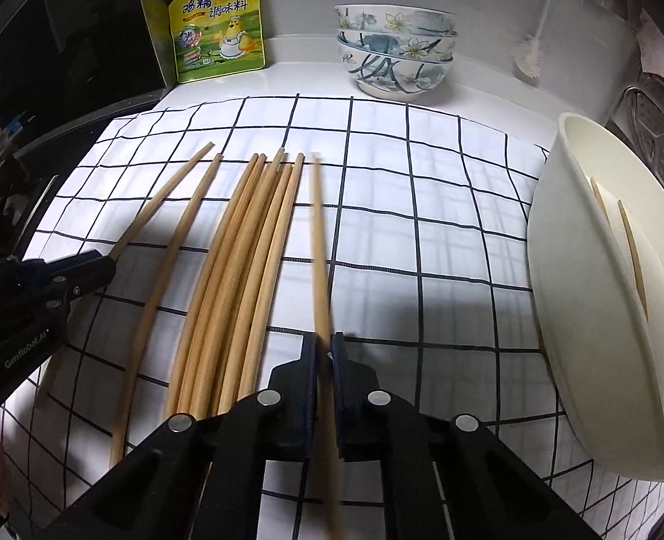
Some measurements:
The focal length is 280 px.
What's the depth of the surface at (323, 64) in this frame in mm? A rough figure will do. -> approx. 296 mm
Is the surface at (203, 140) set back farther from the camera than the surface at (181, 309)? -> yep
From this vantage point, how far off is the surface at (478, 406) in mm? A rough figure will do. -> approx. 114 mm
Verify: the surface at (223, 346) has smaller depth from the camera than the surface at (286, 147). -> yep
Measure the straight-line distance from the surface at (203, 140) to the surface at (478, 406). Report lengths in mm. A rough figure will do. -> approx. 264 mm
Give me the depth of the surface at (174, 152). Report lengths in mm. A rough figure will do. -> approx. 193 mm
If you stretched a string from the surface at (286, 147) straight to the surface at (223, 346), how long would it be in mm? A rough figure will do. -> approx. 147 mm
